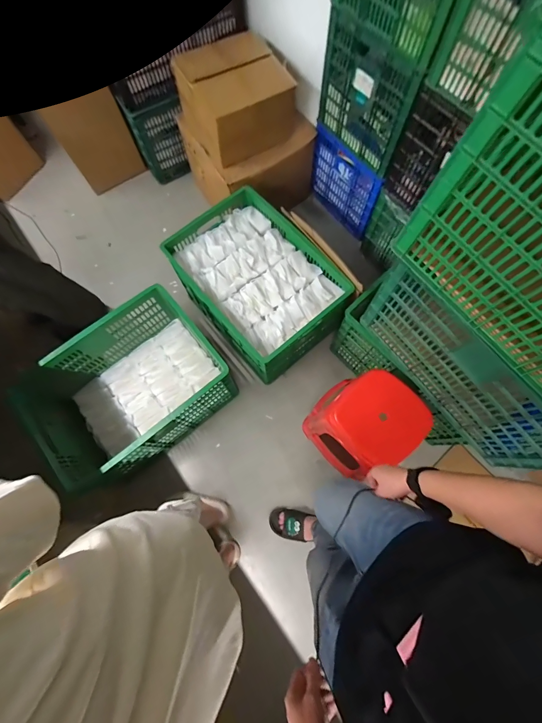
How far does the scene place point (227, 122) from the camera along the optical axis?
47.84 inches

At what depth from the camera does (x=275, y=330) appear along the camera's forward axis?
1212mm

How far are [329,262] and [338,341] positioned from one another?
0.363m

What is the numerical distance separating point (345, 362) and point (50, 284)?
1273 mm

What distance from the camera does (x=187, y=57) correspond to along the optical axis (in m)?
1.290

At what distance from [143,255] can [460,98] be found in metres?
1.487

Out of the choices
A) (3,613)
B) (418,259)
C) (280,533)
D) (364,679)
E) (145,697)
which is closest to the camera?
(3,613)

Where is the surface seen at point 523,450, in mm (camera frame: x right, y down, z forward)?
(664, 236, 839)

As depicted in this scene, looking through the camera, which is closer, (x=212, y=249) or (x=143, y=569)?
(x=143, y=569)

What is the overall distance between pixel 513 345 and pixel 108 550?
0.810 meters

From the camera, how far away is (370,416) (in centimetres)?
100.9

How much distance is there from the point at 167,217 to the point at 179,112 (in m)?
0.495

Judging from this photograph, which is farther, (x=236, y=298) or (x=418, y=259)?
(x=236, y=298)

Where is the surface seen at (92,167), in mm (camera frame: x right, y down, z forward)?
(-937, -1016, 1670)

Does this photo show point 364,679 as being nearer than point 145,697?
No

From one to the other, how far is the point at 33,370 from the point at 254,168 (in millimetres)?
1232

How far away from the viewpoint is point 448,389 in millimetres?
967

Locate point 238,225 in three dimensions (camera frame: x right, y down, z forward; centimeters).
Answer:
(-13.8, -57.9, 135.3)

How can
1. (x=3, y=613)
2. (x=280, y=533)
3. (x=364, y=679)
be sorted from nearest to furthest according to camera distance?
(x=3, y=613)
(x=364, y=679)
(x=280, y=533)

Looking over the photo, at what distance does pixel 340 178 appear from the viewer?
1.544m

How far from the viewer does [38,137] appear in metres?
1.785

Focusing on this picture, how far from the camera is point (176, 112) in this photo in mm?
1484

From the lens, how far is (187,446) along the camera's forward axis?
1.420 m
